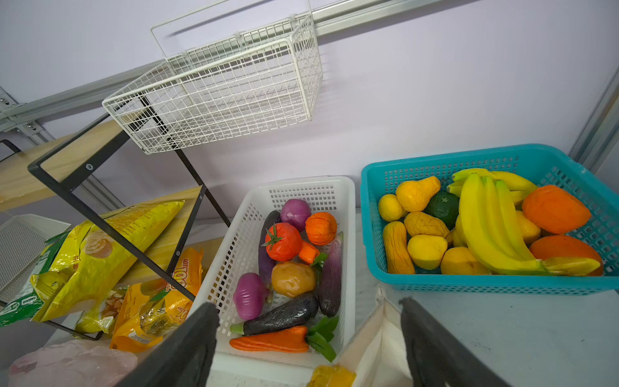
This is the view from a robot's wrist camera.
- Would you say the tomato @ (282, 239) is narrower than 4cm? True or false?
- false
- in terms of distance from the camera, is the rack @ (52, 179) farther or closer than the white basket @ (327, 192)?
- closer
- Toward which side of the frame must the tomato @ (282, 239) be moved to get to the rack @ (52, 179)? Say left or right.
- left
